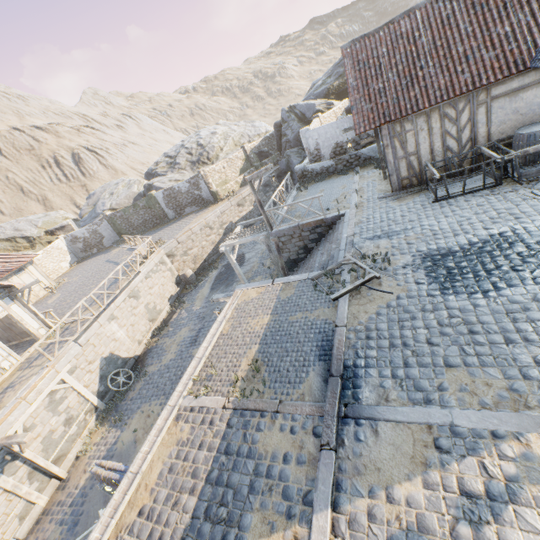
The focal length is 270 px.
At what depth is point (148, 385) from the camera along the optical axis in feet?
43.9

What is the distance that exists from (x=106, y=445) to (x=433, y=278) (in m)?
13.8

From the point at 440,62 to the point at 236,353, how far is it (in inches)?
483

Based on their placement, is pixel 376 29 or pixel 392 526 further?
pixel 376 29

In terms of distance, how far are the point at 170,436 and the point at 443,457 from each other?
18.2 feet

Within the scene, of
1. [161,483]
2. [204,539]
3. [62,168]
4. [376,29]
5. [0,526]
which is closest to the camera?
[204,539]

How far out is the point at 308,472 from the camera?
4.58 metres

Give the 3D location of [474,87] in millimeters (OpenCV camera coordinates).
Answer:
(6880, -6142, 9078)

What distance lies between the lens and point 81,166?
51.3 m

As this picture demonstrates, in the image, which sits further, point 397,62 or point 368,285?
point 397,62

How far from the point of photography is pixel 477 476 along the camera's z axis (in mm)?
3727

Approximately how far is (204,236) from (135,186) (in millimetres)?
15465

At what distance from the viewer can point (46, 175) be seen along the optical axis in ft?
165

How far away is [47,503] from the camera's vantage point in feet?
33.3

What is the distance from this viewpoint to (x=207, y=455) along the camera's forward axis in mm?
5570

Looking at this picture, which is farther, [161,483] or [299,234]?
[299,234]

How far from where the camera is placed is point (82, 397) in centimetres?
1241

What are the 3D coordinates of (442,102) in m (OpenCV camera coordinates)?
(6.11, -5.93, 9.56)

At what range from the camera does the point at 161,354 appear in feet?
49.3

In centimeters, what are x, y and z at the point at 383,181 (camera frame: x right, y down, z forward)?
(571, -444, 1359)

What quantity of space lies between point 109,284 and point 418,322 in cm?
1885

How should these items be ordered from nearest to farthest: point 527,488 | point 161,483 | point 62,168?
1. point 527,488
2. point 161,483
3. point 62,168

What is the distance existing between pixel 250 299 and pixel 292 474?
19.1 ft
